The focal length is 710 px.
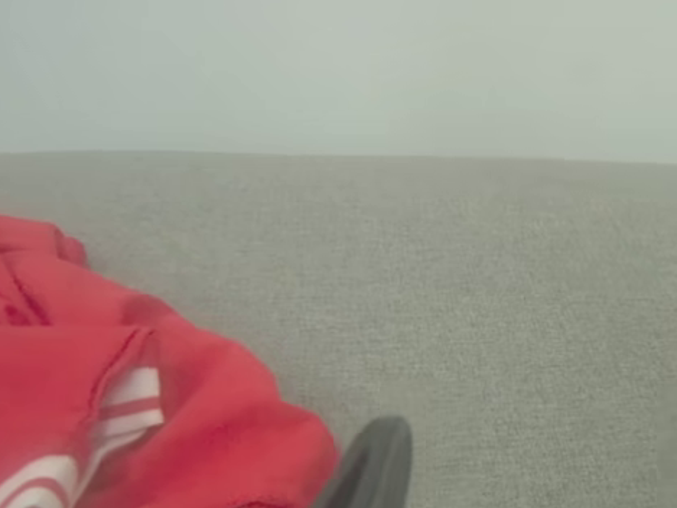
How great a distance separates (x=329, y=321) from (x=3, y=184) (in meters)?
0.204

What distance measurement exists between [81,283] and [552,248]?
187 millimetres

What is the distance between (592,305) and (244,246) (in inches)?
6.00

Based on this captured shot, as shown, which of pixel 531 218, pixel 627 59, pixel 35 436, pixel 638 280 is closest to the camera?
pixel 35 436

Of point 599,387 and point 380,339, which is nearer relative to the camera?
point 599,387

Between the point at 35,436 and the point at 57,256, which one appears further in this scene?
the point at 57,256

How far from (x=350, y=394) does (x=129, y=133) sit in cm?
46.1

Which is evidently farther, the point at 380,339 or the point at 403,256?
the point at 403,256

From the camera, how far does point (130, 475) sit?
0.192 m

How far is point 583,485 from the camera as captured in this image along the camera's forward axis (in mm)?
203

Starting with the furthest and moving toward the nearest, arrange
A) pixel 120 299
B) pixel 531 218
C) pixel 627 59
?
1. pixel 627 59
2. pixel 531 218
3. pixel 120 299

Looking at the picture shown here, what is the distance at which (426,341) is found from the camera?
0.881 ft

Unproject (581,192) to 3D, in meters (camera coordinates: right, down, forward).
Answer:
(0.130, -0.036, 0.382)

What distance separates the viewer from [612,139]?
0.623 metres

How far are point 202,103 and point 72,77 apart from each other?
91mm

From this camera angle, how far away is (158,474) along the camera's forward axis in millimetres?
191

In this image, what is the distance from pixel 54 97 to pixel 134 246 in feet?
1.150

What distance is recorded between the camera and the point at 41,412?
0.190 meters

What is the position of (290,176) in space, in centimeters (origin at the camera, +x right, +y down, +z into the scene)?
(-2.2, -3.9, 40.5)

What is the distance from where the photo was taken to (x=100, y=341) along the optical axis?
0.208 metres

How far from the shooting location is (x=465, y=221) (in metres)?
0.355

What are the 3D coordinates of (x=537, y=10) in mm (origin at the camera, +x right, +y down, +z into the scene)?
(156, -194, 580)

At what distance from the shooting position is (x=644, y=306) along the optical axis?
27.8 cm
